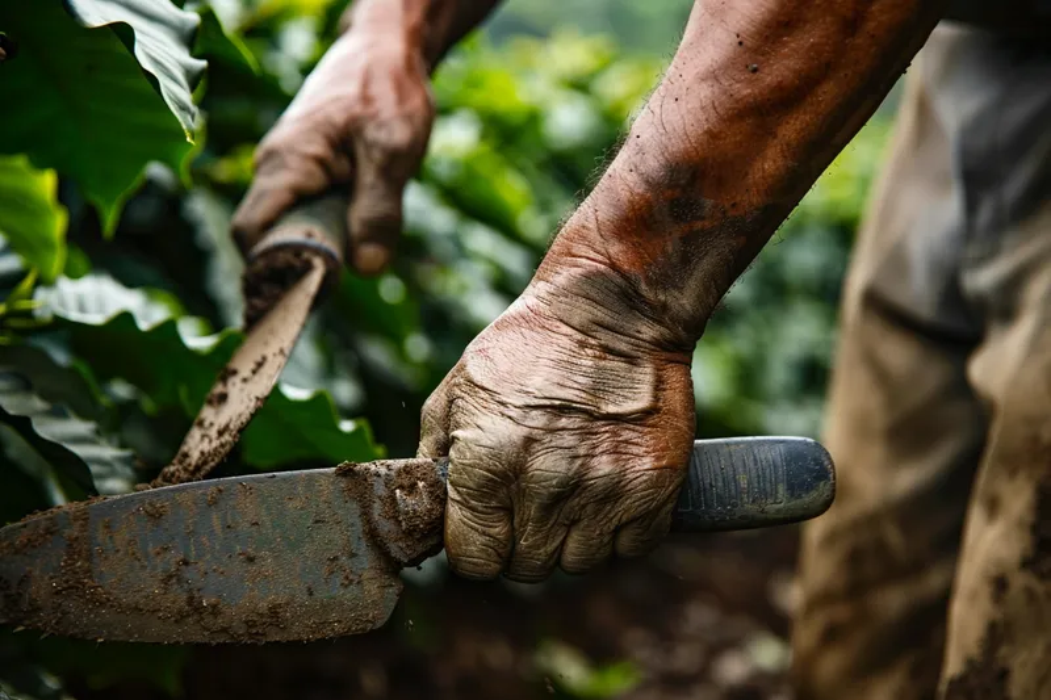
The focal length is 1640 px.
[request] What would you say the width of the dark handle grip at <754, 483> is?
[reply] roughly 0.029 m
[request] Is it the metal tool at <267, 326> or the dark handle grip at <754, 483> that's farther from the camera?
[reply] The metal tool is further.
[request] Report the depth value at the green leaf at <195, 369>.
[reply] That's 0.624 m.
[request] Let me know the depth of the rusty blade at <243, 381>.
[reply] I'd say 0.589 m.
